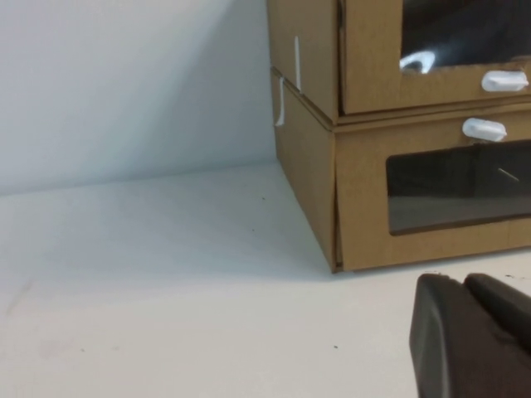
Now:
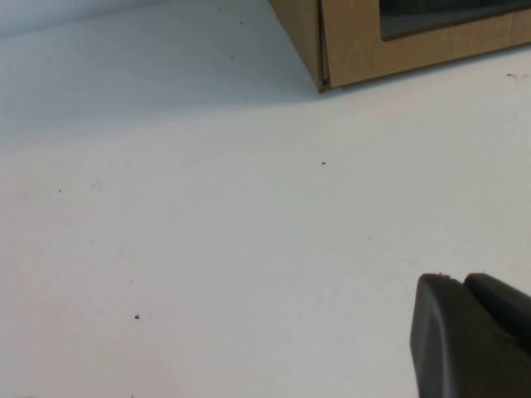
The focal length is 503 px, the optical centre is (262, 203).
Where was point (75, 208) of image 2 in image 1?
[92, 369]
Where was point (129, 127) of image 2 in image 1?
[153, 289]
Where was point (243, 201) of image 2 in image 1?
[256, 378]
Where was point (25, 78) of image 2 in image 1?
[61, 231]
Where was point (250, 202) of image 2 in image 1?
[263, 381]
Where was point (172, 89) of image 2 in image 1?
[196, 256]
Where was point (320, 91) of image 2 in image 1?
[333, 272]
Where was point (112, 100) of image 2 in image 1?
[140, 261]
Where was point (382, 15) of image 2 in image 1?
[391, 212]
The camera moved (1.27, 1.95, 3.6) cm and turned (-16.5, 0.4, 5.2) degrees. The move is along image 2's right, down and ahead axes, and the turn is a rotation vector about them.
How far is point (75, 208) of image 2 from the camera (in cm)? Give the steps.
In image 1: (92, 369)
Lens distortion: small
With the camera's turn undone = (92, 369) rotated by (16.5, -0.4, -5.2) degrees = (106, 233)
Disparity in x = 106 - 75 = 31 px
Pixels from centre = 106 - 262 = -156 px
Depth = (focal length × move right - pixels from centre × move ahead) / disparity = (503 × 1.27 - (-156) × 3.6) / 31 = (638.81 - (-561.6)) / 31 = 1200.41 / 31 = 38.7 cm
